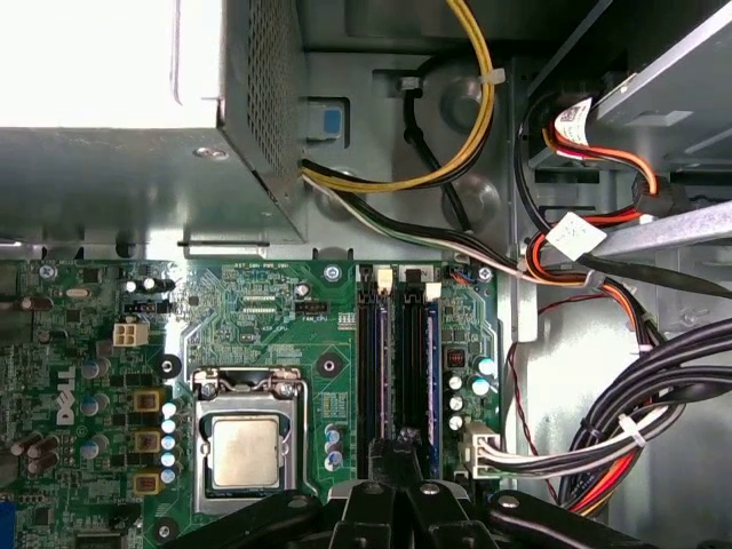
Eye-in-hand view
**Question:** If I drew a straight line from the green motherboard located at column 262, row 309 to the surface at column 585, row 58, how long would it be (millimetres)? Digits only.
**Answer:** 170

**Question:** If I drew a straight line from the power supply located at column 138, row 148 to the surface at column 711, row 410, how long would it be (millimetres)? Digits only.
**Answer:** 290

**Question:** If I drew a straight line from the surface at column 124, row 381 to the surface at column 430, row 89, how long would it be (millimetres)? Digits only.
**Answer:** 206

